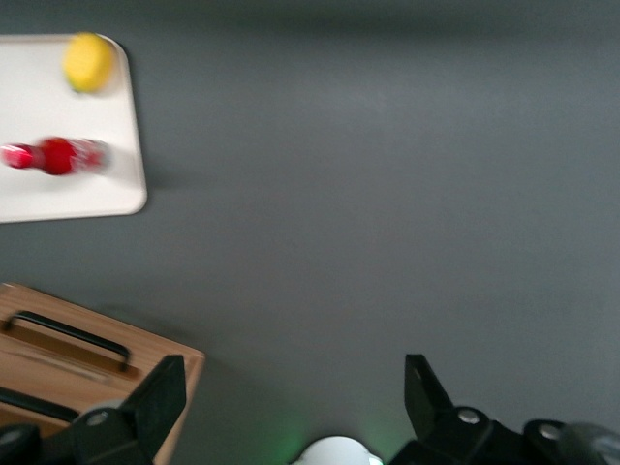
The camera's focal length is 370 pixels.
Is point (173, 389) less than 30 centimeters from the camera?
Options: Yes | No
Yes
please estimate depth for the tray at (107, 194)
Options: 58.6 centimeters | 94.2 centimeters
58.6 centimeters
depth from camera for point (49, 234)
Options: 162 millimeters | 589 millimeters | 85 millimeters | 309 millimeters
589 millimeters
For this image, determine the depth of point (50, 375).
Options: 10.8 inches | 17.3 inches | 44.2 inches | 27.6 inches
17.3 inches
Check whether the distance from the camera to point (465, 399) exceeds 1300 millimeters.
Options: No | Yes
No
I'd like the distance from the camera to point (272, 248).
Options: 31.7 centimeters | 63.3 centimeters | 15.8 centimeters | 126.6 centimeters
63.3 centimeters
